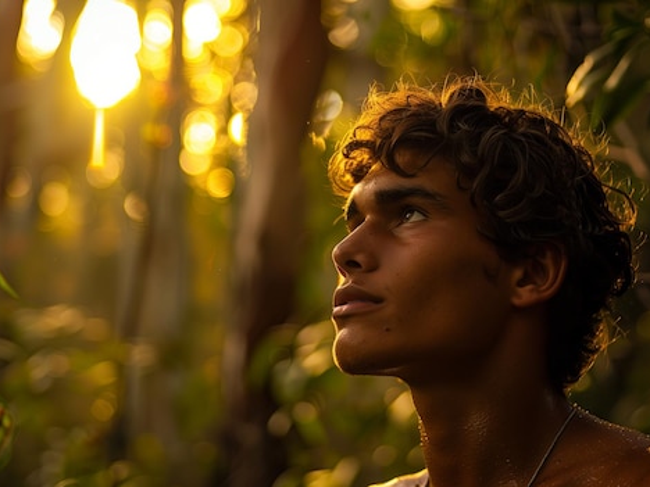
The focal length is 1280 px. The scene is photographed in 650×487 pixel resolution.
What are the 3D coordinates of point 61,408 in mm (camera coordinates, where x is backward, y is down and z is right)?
(-13291, 1725, -2746)

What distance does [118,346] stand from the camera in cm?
744

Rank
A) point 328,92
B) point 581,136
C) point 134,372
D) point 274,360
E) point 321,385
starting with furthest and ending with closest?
point 134,372, point 328,92, point 274,360, point 321,385, point 581,136

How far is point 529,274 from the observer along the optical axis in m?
2.44

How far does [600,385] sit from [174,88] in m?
2.80

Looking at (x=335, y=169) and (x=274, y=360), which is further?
(x=274, y=360)

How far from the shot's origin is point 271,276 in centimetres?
616

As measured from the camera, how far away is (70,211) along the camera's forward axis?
28.0m

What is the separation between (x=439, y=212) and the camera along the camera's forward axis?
240 centimetres

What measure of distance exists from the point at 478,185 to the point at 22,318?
787 centimetres

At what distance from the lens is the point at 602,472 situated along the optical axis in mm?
2234

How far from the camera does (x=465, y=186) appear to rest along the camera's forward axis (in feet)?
7.95

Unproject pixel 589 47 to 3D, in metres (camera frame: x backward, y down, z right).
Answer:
(-5.04, -0.77, 1.04)

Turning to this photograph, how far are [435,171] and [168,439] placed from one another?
750 centimetres

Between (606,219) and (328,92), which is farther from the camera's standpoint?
(328,92)

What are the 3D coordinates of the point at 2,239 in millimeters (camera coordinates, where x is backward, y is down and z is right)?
(-9755, -32, -2474)

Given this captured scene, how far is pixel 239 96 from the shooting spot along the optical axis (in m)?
7.87

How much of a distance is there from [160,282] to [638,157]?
18.3 ft

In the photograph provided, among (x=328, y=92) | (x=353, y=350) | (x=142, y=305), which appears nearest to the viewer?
(x=353, y=350)

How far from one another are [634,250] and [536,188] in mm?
474

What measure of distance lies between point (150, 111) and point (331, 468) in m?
4.97

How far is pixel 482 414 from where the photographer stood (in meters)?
2.38

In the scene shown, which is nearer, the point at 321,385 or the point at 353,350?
the point at 353,350
